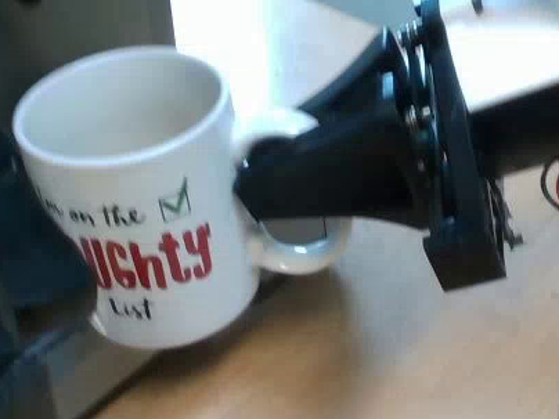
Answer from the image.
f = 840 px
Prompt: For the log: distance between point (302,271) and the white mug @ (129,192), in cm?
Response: 9.3 cm

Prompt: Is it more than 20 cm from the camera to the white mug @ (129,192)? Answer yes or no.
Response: yes

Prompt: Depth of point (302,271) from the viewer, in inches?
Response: 13.7 in

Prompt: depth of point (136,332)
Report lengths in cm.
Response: 34.0 cm

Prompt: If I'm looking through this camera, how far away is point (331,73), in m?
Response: 0.671 m

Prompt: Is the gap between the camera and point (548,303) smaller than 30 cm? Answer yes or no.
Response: no

